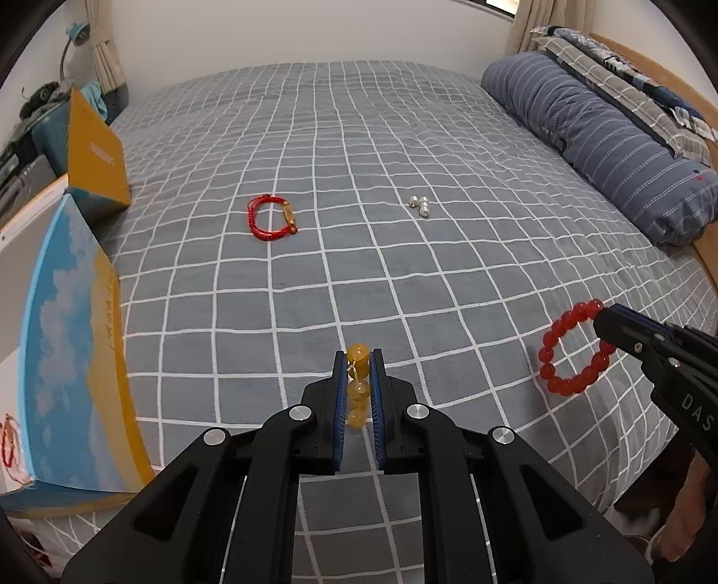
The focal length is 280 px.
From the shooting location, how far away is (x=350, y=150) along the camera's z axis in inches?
15.64

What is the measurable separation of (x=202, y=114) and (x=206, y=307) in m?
0.69

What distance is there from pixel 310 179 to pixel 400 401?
316 mm

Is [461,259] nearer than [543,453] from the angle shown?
No

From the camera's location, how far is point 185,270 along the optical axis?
0.22 meters

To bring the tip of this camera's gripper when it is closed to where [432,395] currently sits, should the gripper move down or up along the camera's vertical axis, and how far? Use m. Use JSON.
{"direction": "down", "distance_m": 0.035}

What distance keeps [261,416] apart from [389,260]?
165mm

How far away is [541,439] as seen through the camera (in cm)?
15.4

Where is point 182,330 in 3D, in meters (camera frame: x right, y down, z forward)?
(-0.140, 0.029, 0.189)

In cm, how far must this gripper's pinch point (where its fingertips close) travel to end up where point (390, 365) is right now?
6.6

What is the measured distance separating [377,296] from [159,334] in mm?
186

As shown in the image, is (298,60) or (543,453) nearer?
(543,453)

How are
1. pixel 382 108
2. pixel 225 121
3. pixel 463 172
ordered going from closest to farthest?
pixel 463 172 < pixel 225 121 < pixel 382 108

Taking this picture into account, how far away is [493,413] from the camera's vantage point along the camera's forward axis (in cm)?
16.9

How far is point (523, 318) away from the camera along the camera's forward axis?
0.716 feet

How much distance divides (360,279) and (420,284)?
2.01 inches

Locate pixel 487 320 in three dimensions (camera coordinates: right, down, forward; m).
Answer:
(0.110, 0.022, 0.214)

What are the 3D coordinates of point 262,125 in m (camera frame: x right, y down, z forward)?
(-0.201, -0.358, 0.478)

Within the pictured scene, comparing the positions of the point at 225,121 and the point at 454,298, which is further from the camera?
the point at 225,121

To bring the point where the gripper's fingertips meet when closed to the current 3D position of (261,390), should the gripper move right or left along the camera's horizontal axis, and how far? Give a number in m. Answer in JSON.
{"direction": "left", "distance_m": 0.065}

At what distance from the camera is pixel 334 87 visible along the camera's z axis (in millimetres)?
656

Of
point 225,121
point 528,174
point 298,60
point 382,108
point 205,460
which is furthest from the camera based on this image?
point 298,60

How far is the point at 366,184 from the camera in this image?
328 mm

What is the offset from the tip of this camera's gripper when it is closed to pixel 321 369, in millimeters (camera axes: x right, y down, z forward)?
(-24, 17, 55)

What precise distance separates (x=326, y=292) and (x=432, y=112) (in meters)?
0.64

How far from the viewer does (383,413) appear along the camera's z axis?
75mm

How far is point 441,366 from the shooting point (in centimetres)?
19.0
